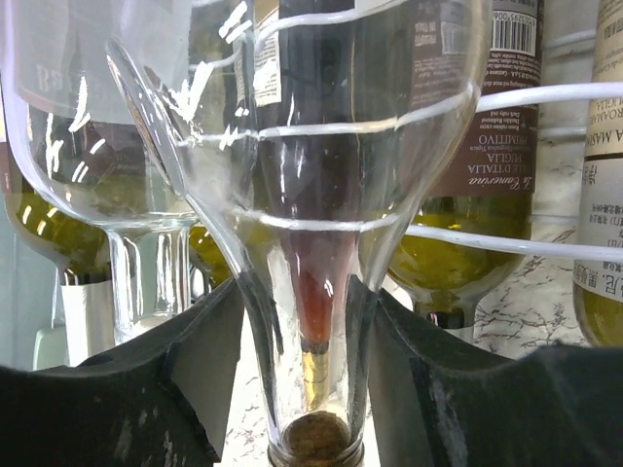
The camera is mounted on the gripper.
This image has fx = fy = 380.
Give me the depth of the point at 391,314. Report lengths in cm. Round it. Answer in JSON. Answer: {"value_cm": 10}
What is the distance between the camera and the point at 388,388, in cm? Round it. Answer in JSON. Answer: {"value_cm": 8}
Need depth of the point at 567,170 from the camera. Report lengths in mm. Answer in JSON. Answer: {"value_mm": 187}
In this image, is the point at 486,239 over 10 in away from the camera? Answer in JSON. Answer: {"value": false}
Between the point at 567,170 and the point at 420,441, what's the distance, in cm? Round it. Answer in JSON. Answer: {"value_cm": 18}
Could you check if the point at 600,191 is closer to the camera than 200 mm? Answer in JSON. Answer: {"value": true}
